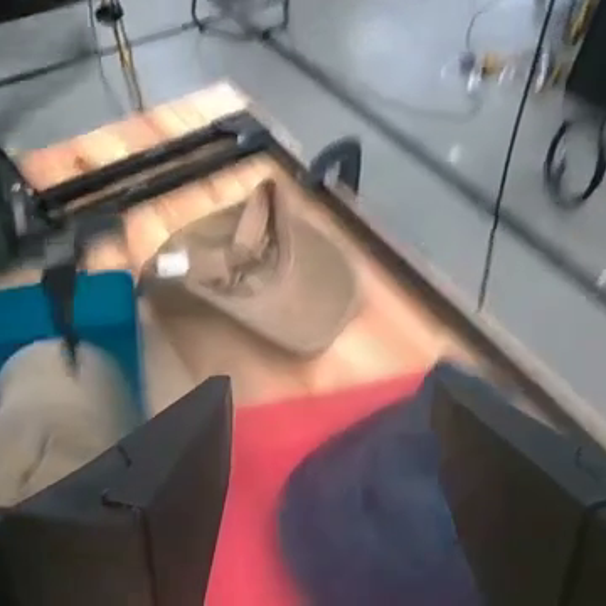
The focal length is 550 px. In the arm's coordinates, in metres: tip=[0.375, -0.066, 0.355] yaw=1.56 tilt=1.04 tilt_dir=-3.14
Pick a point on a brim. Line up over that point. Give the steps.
Brim: at (369, 547)
Going straight down, the gripper lands: below the picture
Error right in the picture ≈ 0.039 m
Error up in the picture ≈ 0.056 m
Picture right, in the arm's axes = (cos(yaw), sin(yaw)) = (cos(1.56), sin(1.56)) = (0.011, 1.000)
Picture up, in the arm's axes = (-sin(yaw), cos(yaw)) = (-1.000, 0.011)
Move = error right × picture right + error up × picture up = 0.039 × (0.011, 1.000) + 0.056 × (-1.000, 0.011) = (-0.056, 0.040) m
New position = tip + move = (0.375, -0.066) + (-0.056, 0.040) = (0.319, -0.026) m
Length of the move = √((-0.056)² + 0.040²) = 0.069 m
Lined up already (within 0.02 m)? 0.069 ≥ 0.02, so no
